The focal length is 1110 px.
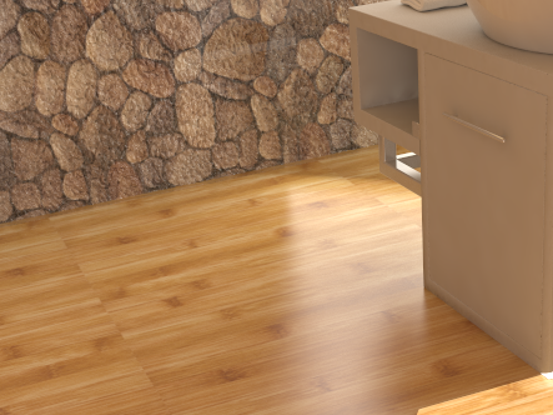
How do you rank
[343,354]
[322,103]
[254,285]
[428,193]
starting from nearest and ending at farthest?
[343,354], [428,193], [254,285], [322,103]

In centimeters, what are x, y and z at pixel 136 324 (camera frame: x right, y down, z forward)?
(-31, 26, 243)

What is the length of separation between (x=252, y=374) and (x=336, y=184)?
1103 millimetres

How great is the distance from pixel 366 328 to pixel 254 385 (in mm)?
315

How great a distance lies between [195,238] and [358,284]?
541 millimetres

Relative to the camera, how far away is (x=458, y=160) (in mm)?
2231

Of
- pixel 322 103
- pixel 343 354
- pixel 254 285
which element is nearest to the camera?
pixel 343 354

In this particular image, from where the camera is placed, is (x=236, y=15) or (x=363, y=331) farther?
(x=236, y=15)

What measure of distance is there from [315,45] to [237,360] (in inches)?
51.8

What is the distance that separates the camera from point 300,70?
3287 millimetres

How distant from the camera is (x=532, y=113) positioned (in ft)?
6.42

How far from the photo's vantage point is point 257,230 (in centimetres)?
290

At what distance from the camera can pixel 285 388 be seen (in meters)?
2.11

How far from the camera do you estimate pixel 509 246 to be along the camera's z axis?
2108 millimetres

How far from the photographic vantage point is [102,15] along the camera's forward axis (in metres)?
3.02

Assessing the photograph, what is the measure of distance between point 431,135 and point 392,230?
0.54m

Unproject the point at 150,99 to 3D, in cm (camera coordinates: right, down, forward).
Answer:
(-36, -30, 314)

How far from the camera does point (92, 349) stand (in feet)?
7.65

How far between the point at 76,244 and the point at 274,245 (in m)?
0.54

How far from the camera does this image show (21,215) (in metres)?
3.10

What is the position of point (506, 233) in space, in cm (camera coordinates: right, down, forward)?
(43, 5, 211)

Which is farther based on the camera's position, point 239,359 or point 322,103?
point 322,103

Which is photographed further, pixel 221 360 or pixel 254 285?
pixel 254 285
